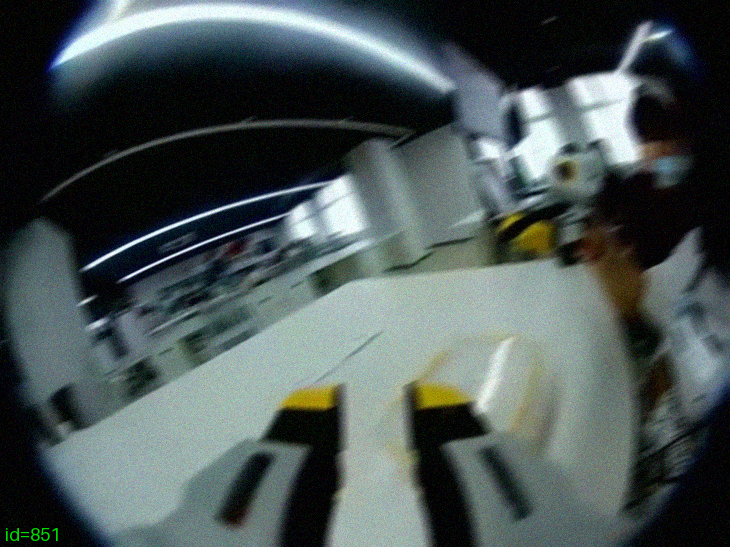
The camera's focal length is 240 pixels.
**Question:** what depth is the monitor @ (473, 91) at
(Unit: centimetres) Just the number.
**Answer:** 65

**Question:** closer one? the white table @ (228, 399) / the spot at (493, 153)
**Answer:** white table @ (228, 399)

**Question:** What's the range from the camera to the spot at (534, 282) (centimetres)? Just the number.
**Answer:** 54

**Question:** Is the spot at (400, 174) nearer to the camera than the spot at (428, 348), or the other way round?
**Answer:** spot at (428, 348)

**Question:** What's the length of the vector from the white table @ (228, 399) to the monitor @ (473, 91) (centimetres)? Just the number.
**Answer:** 127

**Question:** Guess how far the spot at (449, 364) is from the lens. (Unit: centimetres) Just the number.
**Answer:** 39

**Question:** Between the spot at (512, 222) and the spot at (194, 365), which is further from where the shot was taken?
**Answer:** spot at (194, 365)

